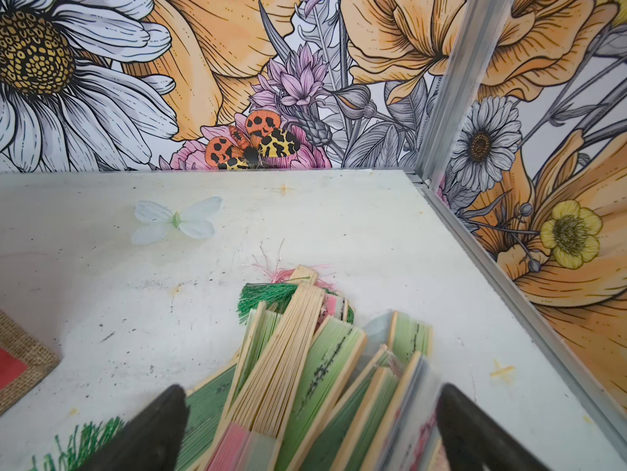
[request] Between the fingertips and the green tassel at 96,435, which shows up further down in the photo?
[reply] In the photo, the green tassel at 96,435 appears further down.
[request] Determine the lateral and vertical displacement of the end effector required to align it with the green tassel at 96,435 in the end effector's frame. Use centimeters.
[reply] Move the gripper 13.2 centimeters left and 8.1 centimeters down.
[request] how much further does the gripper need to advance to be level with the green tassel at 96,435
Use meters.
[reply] 0.031 meters more.
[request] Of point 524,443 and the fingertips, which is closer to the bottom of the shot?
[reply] Point 524,443 is closer to the bottom edge than the fingertips.
